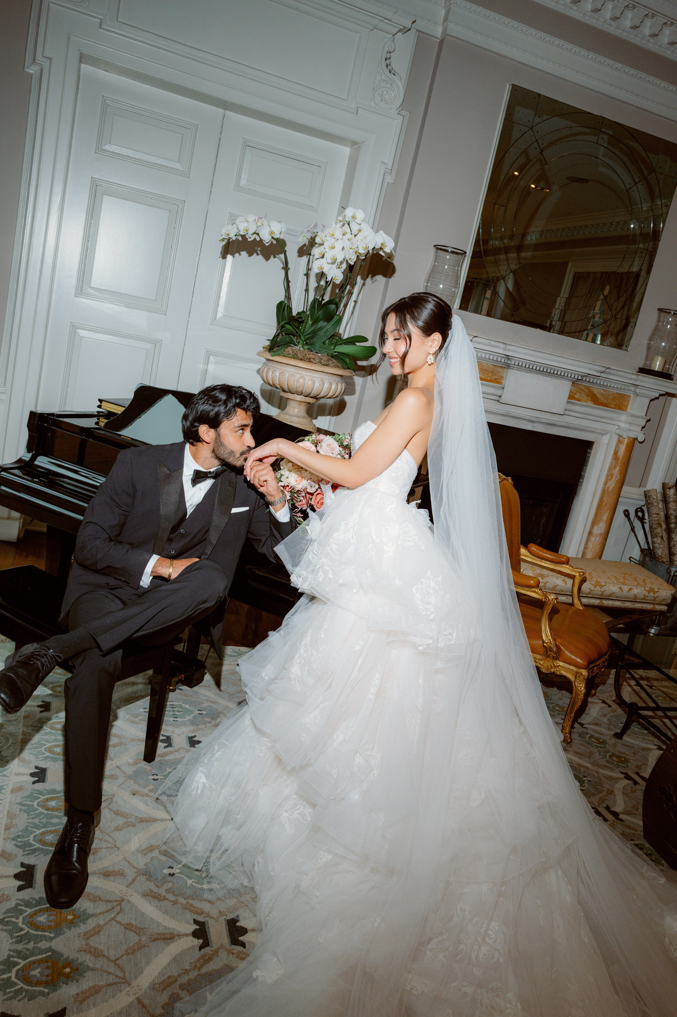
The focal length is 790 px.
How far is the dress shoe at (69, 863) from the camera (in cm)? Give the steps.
Edge pixels: (88, 813), (55, 908)
Actual span across the line of sight ≈ 26.8 cm
Span in the image = √((88 - 55)² + (908 - 813)²) = 101 px
Distance from the camera = focal length × actual span / span in the image = 790 × 26.8 / 101 = 209.6 cm
